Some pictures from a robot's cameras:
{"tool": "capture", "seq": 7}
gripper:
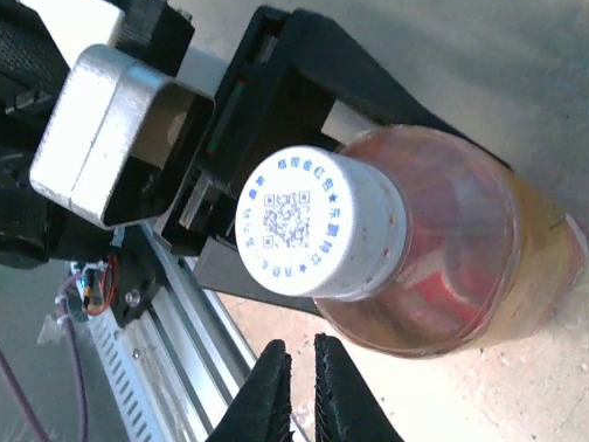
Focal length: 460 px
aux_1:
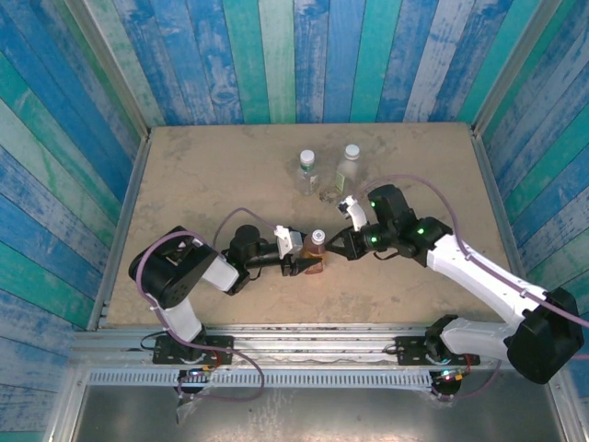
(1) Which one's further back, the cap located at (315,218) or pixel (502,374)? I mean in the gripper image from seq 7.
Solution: pixel (502,374)
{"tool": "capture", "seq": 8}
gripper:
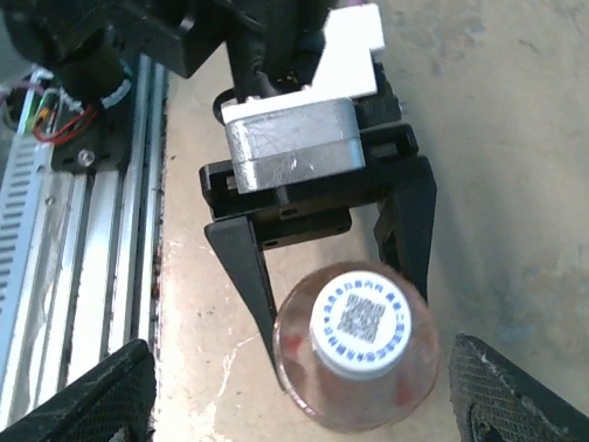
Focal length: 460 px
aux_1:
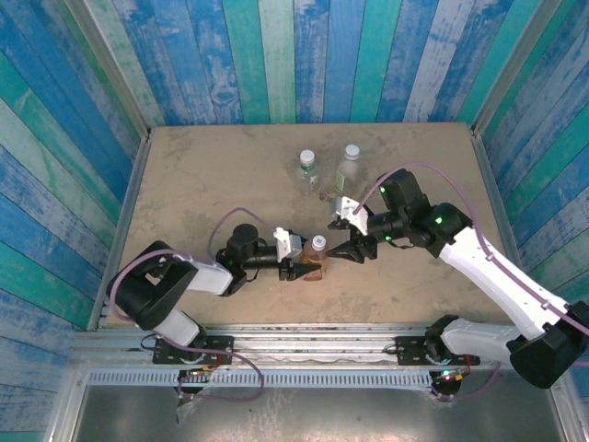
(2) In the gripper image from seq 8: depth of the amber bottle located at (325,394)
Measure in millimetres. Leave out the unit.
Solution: 166
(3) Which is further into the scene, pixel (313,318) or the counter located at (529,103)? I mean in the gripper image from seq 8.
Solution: counter located at (529,103)
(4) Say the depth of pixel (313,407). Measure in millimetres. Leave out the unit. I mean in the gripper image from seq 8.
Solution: 167
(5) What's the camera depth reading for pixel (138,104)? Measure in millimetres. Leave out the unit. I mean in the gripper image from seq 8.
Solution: 451
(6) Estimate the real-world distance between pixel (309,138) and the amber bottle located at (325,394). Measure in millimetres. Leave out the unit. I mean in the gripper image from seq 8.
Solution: 91
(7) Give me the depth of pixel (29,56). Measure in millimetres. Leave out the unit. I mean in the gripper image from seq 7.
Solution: 172
